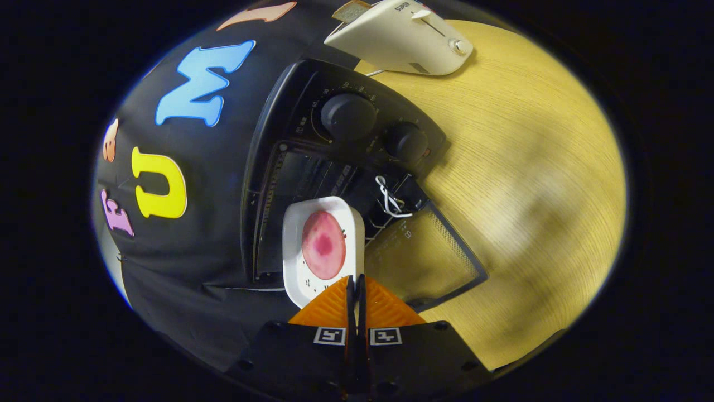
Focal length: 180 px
Where along the depth axis is the black toaster oven seen at (290, 146), counting from the camera?
Looks like 11.1 centimetres.
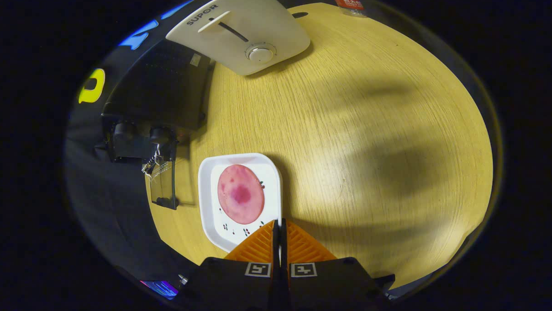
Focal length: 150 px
Where along the depth axis is the table seen at (376, 131), counting from the camera?
Looks like 11.5 centimetres.
